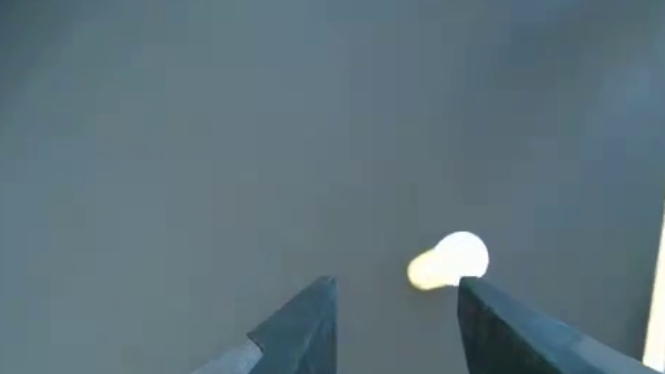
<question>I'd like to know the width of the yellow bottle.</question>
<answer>Looks like 26 millimetres.</answer>
